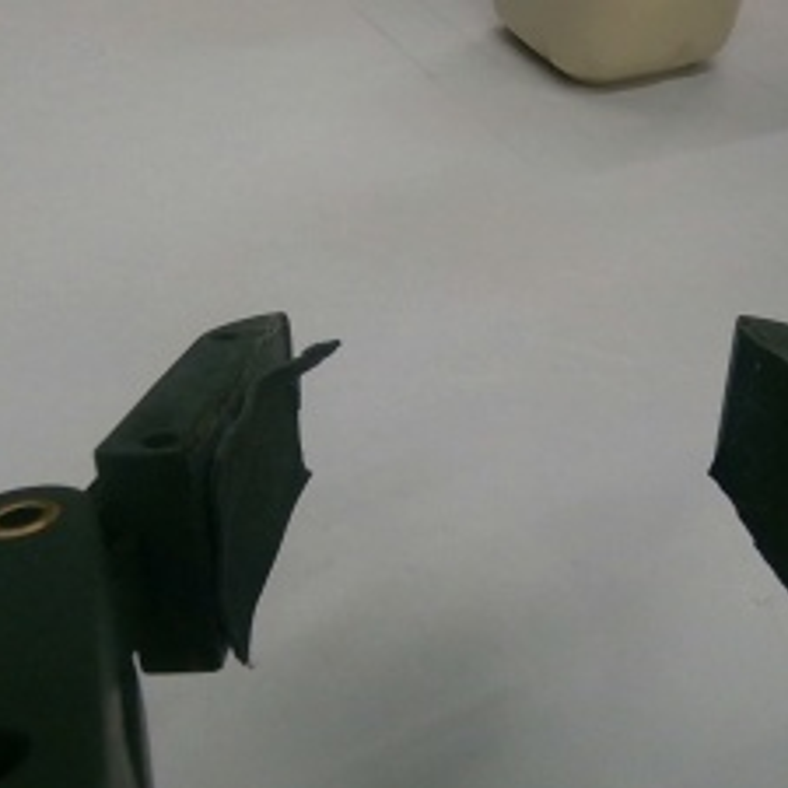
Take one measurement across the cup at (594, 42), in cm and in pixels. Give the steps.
Actual span ≈ 7.8 cm
Edge pixels: (523, 42), (723, 42)
Span in the image = 723 - 523 = 200 px
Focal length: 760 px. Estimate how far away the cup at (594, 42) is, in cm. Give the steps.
Depth = focal length * actual span / span in the image = 760 * 7.8 / 200 = 29.6 cm
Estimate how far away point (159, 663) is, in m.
0.08
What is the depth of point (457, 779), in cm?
12.3
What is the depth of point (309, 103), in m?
0.27
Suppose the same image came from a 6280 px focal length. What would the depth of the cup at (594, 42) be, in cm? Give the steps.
Depth = focal length * actual span / span in the image = 6280 * 7.8 / 200 = 244.9 cm
